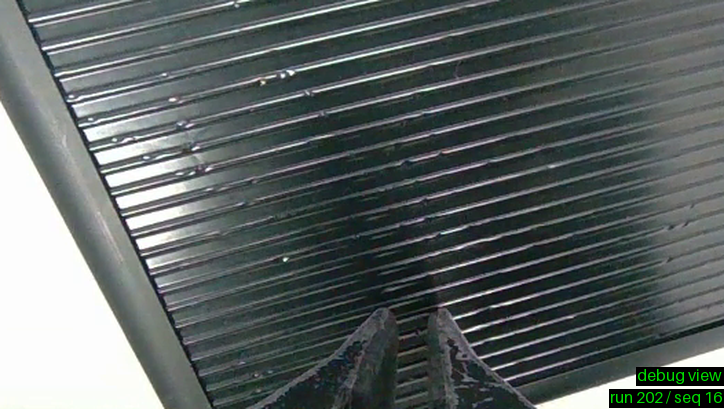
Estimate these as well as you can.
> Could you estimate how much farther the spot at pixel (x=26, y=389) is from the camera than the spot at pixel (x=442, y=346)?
I'd say 0.113 metres.
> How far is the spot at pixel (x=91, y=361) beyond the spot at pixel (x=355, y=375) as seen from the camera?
by 0.122 metres
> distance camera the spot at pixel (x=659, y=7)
Close to 0.163 metres.
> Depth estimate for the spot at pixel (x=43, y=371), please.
I'd estimate 0.217 metres.
